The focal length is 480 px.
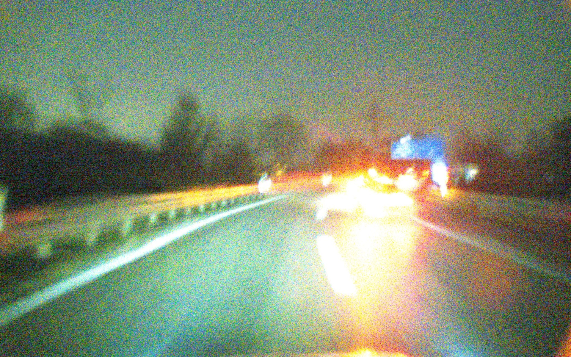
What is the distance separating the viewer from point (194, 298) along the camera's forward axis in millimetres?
6211

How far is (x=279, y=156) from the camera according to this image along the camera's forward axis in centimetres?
6346

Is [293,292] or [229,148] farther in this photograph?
[229,148]

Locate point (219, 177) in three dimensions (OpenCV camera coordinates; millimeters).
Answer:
(-6128, 122, 41413)

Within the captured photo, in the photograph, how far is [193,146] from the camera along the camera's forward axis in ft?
119

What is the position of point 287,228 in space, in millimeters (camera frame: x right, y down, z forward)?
(-88, 1532, 14657)

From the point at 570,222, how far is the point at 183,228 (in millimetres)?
12070

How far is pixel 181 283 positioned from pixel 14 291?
2082mm

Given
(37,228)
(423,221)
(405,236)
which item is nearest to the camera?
(37,228)

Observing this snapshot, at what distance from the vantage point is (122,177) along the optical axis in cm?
3106

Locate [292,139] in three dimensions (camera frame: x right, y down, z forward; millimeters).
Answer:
(306, -4603, 64175)

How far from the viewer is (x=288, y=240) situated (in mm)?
11494

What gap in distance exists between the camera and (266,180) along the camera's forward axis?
36.1 meters

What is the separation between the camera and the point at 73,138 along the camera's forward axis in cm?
2413

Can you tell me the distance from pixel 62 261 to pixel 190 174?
22228mm

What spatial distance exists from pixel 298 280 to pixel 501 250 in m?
6.02

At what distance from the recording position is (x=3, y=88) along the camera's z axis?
2444 cm

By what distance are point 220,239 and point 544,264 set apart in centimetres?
700

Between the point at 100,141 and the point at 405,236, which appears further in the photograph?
the point at 100,141

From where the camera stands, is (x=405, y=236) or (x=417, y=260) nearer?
(x=417, y=260)

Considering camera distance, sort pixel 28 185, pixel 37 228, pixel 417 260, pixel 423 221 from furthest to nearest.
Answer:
pixel 28 185 → pixel 423 221 → pixel 417 260 → pixel 37 228

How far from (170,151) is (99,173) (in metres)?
5.94

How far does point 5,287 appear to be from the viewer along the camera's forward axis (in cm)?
612
